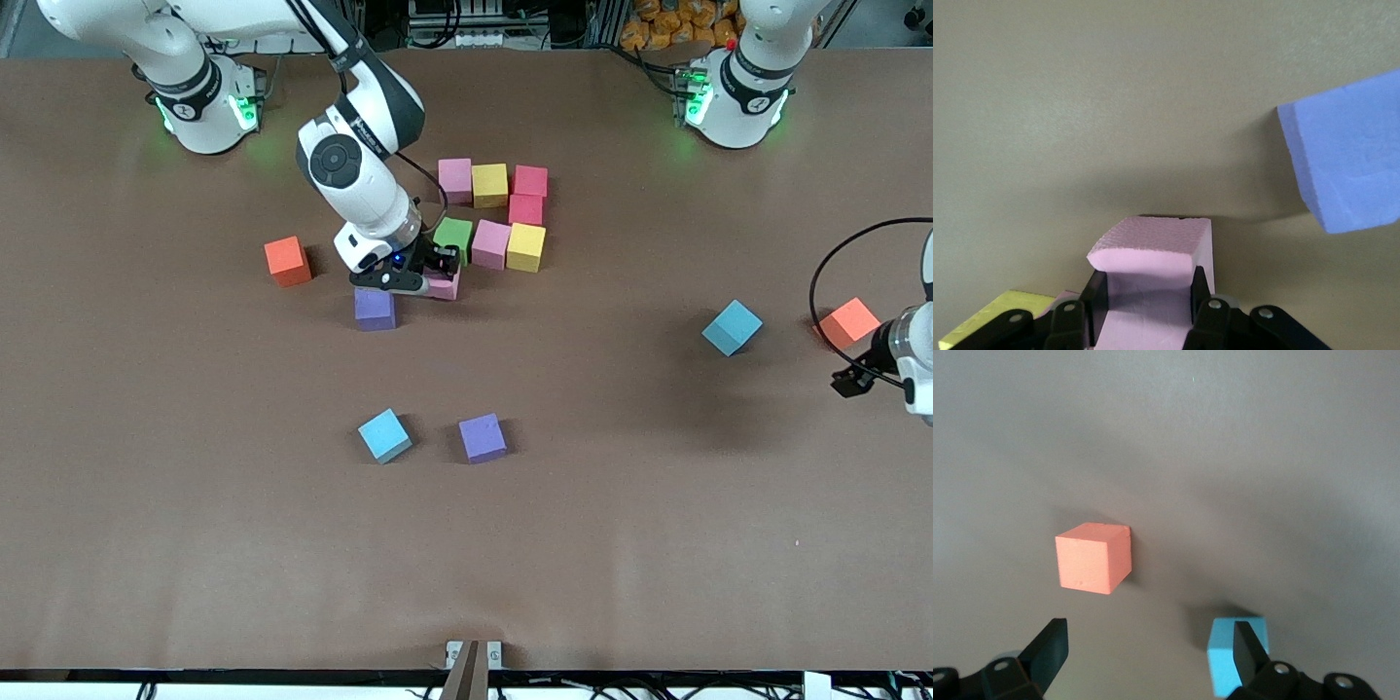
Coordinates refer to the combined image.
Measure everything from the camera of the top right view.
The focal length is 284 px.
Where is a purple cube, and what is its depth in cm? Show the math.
Location: (1350, 168)
Opposite edges: (1337, 87), (1376, 226)
Apparent span = sqrt((1376 - 1337)^2 + (226 - 87)^2) = 144 px
True span: about 5.8 cm
Depth = focal length * true span / apparent span = 284 * 5.8 / 144 = 11.4 cm
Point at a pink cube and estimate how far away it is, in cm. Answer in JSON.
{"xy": [1152, 241], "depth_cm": 15.0}
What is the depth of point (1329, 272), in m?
0.180
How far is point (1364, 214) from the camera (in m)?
0.114
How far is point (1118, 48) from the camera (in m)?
0.187
